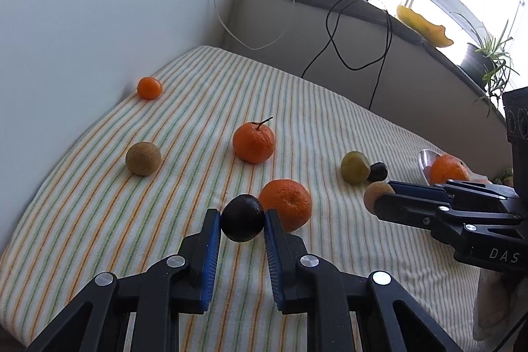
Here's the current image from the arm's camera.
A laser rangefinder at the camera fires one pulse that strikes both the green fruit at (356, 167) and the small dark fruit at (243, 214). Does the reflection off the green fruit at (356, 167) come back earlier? No.
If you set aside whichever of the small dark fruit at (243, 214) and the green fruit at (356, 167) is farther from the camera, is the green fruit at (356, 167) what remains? No.
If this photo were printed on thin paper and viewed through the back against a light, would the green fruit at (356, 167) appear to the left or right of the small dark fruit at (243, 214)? Left.
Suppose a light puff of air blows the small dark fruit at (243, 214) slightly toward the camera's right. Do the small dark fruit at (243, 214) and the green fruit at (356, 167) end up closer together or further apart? Closer together.
